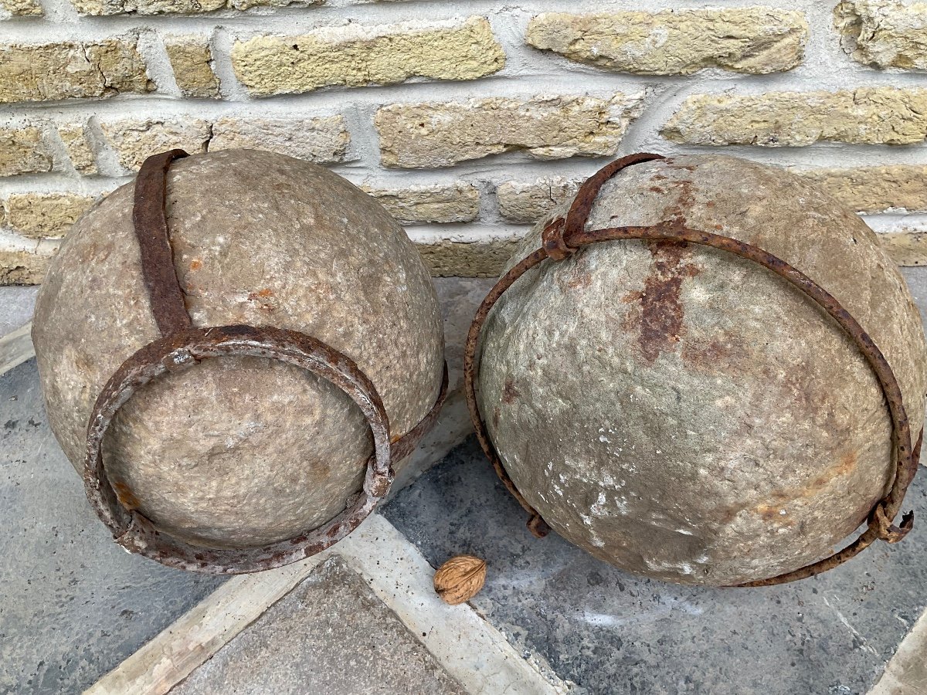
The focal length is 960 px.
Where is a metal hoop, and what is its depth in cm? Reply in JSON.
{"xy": [209, 347], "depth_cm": 54.4}
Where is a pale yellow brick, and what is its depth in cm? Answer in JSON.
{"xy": [367, 55], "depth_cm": 77.9}
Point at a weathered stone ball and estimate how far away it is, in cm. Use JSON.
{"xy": [241, 406], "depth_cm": 56.4}
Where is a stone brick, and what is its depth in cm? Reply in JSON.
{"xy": [675, 41], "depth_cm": 76.1}
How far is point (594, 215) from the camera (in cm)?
62.1
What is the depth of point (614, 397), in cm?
57.2
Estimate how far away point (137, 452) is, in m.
0.576
